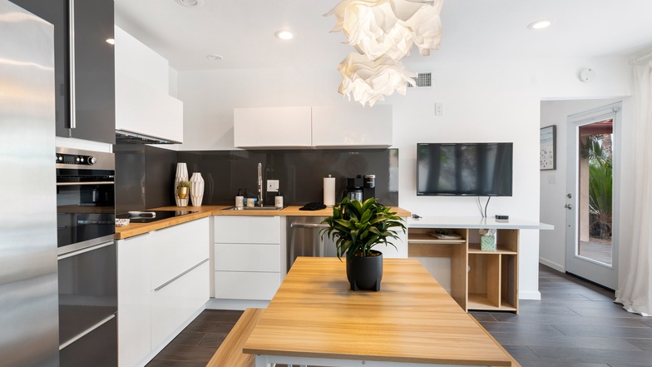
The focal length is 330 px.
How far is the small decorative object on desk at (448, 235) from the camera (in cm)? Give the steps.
Endpoints: (429, 234), (461, 235)
Physical size ~ 32.6 cm
Apparent size = sqrt((461 - 429)**2 + (235 - 234)**2) = 32 px
Depth = focal length * physical size / apparent size = 330 * 32.6 / 32 = 336.2 cm
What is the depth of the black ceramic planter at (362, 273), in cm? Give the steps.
Endpoints: (373, 250), (373, 291)
Physical size ~ 17.4 cm
Apparent size = 291 - 250 = 41 px
Depth = focal length * physical size / apparent size = 330 * 17.4 / 41 = 140.0 cm
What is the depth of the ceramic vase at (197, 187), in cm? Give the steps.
Endpoints: (196, 172), (196, 207)
Physical size ~ 39.6 cm
Apparent size = 207 - 172 = 35 px
Depth = focal length * physical size / apparent size = 330 * 39.6 / 35 = 373.4 cm
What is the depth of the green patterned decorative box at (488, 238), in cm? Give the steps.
Endpoints: (487, 228), (487, 251)
Physical size ~ 22.2 cm
Apparent size = 251 - 228 = 23 px
Depth = focal length * physical size / apparent size = 330 * 22.2 / 23 = 318.5 cm
